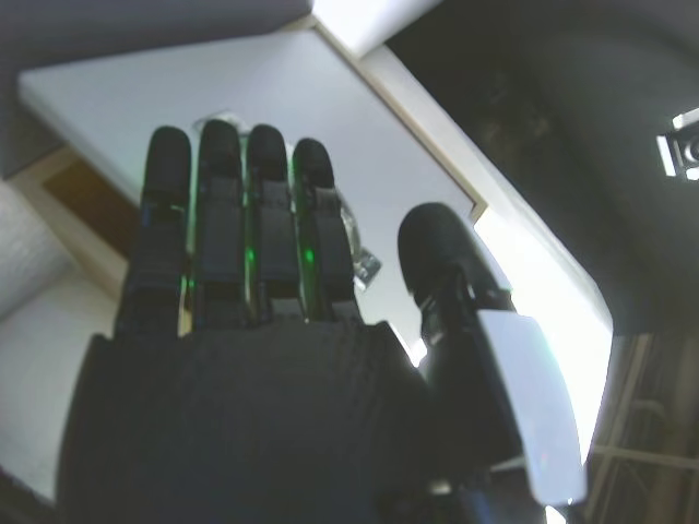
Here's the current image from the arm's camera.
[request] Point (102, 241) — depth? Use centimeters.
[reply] 21.7 centimeters
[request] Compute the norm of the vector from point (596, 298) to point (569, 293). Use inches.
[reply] 3.6 inches
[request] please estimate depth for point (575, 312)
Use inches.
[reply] 26.5 inches
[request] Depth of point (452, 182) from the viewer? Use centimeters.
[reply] 36.0 centimeters
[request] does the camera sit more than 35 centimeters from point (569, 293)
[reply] Yes
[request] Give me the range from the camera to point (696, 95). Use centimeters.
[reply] 55.9 centimeters
